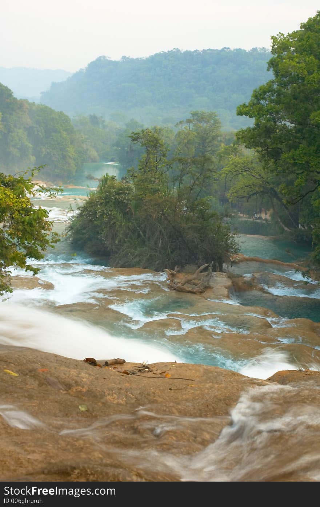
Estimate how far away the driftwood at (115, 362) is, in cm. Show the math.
Edge pixels: (104, 363), (125, 361)
Physical size ≈ 39.4 cm
Size in the image = √((125 − 104)² + (363 − 361)²) = 21 px
Focal length ≈ 470 px
Distance from the camera = focal length × physical size ÷ size in the image = 470 × 39.4 ÷ 21 = 881.8 cm
